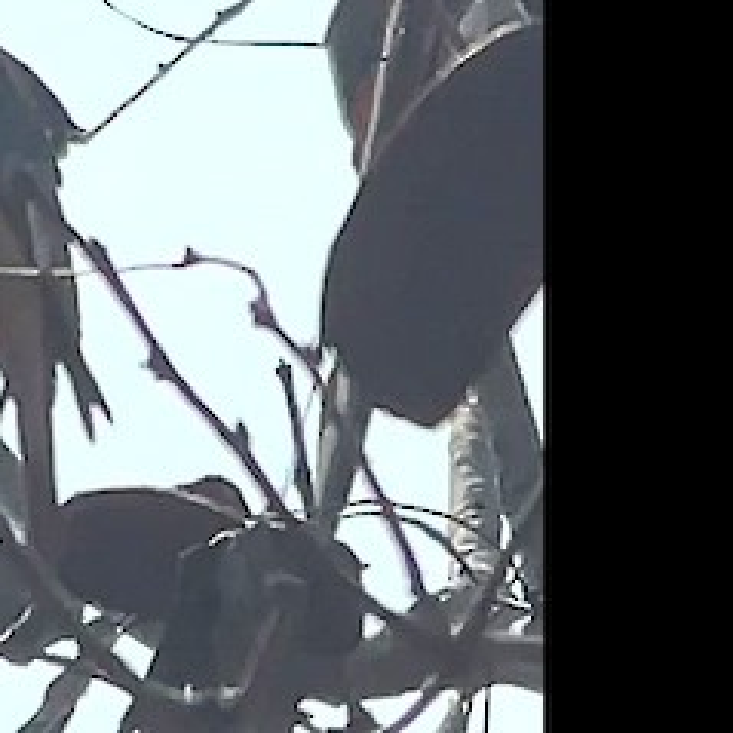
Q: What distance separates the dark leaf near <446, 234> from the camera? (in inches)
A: 39.9
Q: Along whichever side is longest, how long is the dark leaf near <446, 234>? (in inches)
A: 3.6
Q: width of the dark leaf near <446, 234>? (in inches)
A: 1.8
